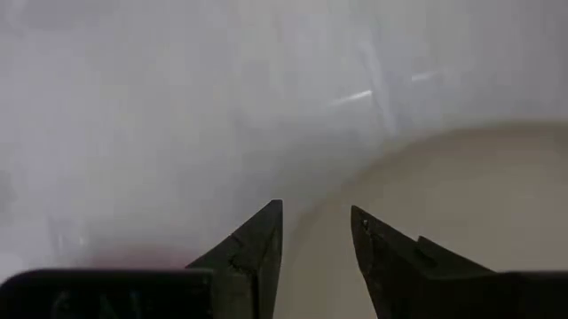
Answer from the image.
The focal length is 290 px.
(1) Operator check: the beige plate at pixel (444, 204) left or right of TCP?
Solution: Right
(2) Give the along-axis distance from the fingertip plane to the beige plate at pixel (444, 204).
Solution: Approximately 1.0 inches
